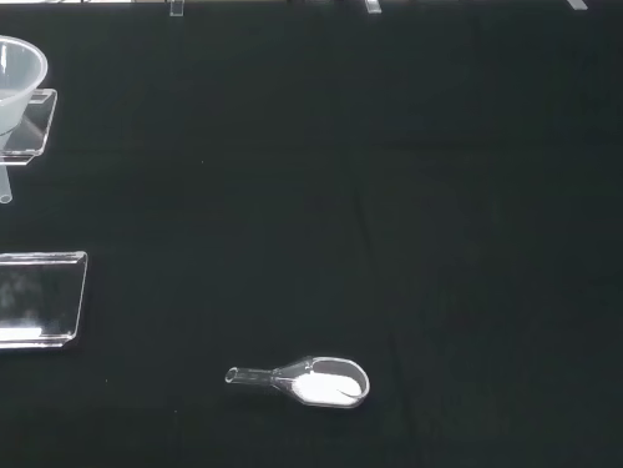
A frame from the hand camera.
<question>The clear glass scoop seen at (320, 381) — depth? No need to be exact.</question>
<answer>Close to 58 cm.</answer>
